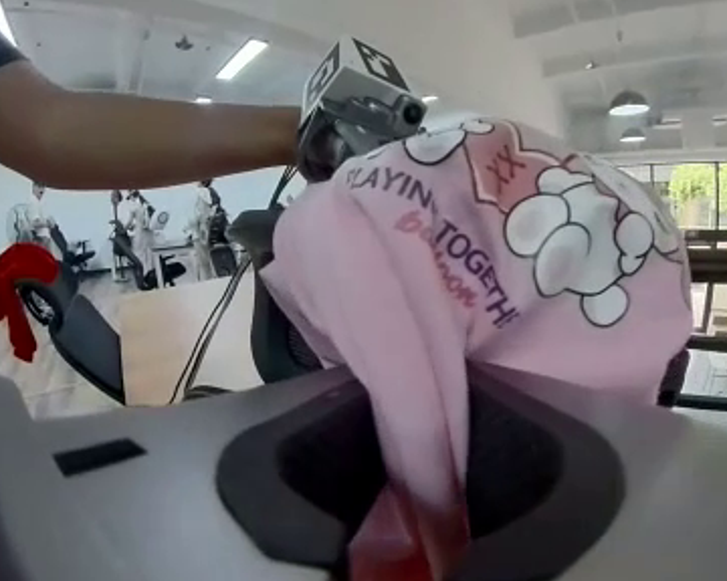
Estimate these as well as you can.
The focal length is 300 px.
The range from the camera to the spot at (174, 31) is 266.0 cm.
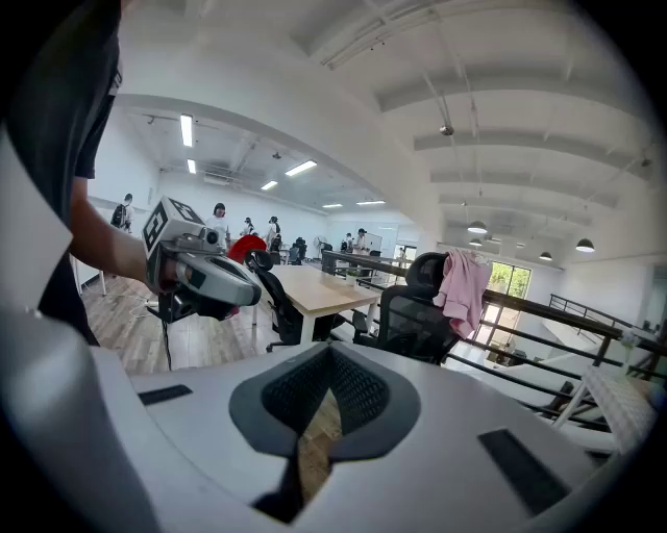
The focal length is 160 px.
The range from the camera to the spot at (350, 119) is 175.6 cm.
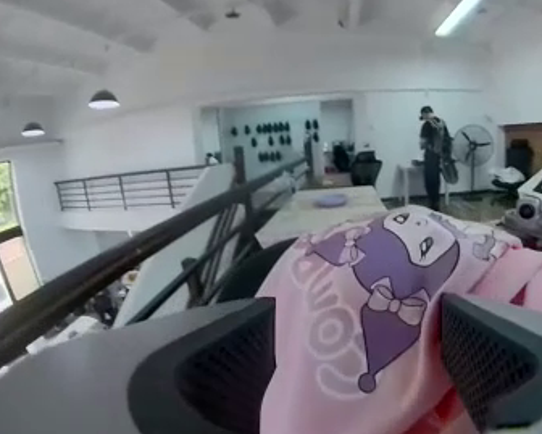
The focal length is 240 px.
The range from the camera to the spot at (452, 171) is 272.9 cm.
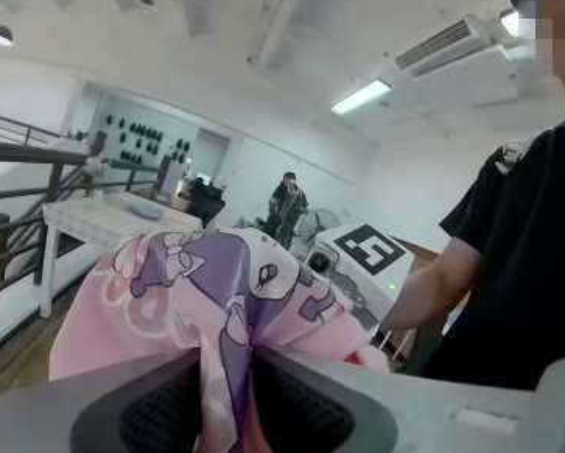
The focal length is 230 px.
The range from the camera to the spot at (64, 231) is 86.5 cm.
